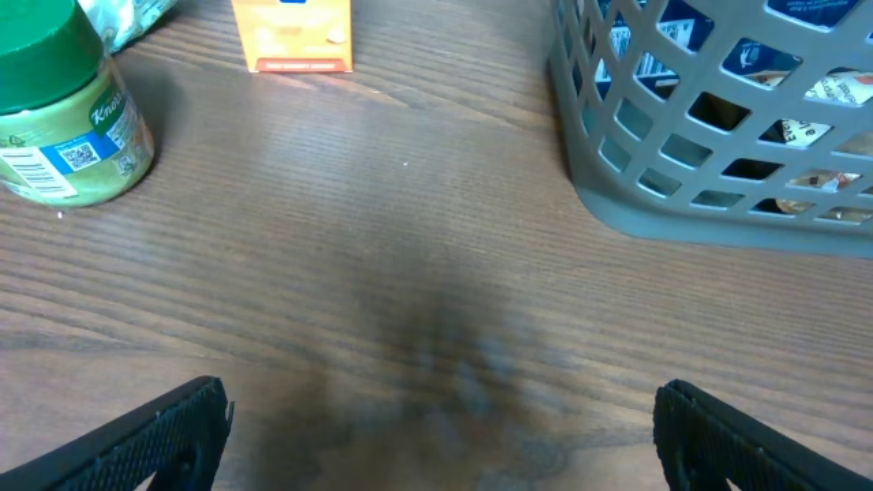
Would you be wrong to say the orange Redoxon box seen at (295, 32) is in neither the centre nor the left of the picture? Answer in JSON.
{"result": "yes"}

If you stood where the camera is, facing the same way, which way, left or right, would you turn your head to look straight at the green-lidded jar? Answer in JSON.
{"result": "left"}

For someone standing in front of the camera and facing it, is the green-lidded jar to their right or left? Answer in JSON.
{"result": "right"}

